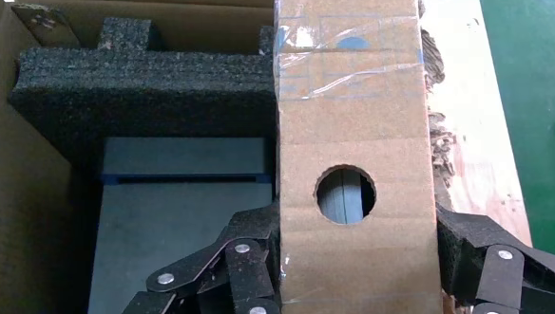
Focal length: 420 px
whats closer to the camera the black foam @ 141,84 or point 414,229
point 414,229

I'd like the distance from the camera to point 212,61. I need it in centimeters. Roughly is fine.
about 37 centimeters

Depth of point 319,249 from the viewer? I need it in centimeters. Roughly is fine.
about 13 centimeters

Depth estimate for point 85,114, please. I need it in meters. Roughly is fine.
about 0.37 meters

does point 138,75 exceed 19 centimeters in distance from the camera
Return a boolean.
true

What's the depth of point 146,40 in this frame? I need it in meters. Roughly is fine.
about 0.37 meters

